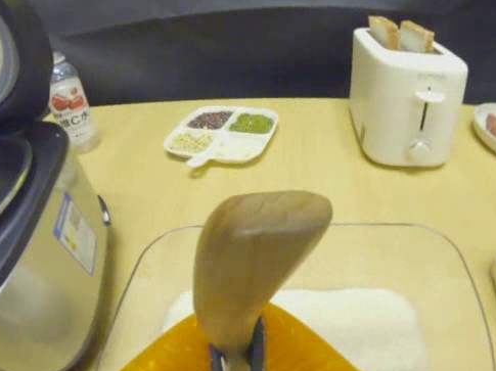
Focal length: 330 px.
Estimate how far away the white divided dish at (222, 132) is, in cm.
52.6
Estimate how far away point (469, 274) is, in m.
0.251
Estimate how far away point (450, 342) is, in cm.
19.9
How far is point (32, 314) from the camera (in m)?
0.156
